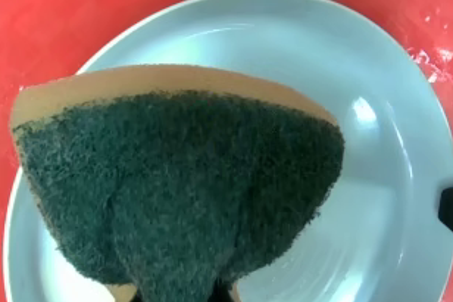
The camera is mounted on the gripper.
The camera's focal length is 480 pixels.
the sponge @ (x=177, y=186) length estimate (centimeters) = 5.2
